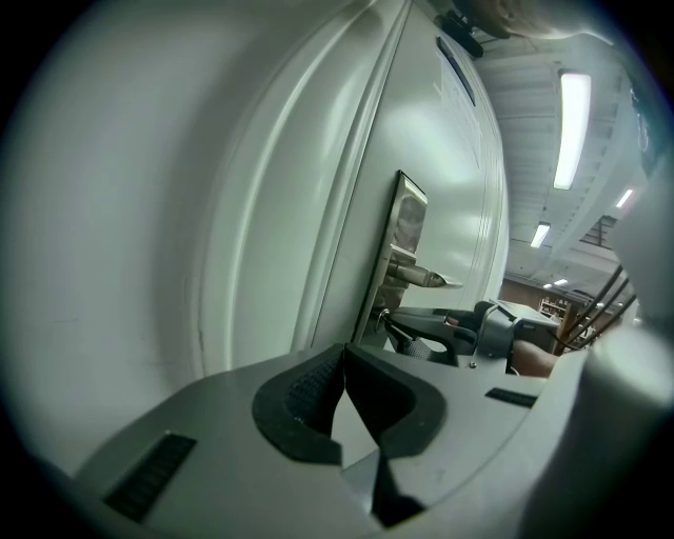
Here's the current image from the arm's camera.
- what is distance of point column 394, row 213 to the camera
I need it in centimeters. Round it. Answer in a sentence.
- The range from the camera to point column 394, row 213 is 19 centimeters.
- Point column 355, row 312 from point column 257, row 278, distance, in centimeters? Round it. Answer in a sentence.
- In the real scene, point column 355, row 312 and point column 257, row 278 are separated by 13 centimeters, point to point.
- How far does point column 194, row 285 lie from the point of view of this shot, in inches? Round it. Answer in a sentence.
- Point column 194, row 285 appears at a camera distance of 3 inches.
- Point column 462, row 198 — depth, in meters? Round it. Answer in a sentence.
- Point column 462, row 198 is at a depth of 0.32 meters.
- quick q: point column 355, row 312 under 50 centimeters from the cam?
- yep
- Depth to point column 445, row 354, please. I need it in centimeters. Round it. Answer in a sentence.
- The camera sees point column 445, row 354 at a depth of 15 centimeters.
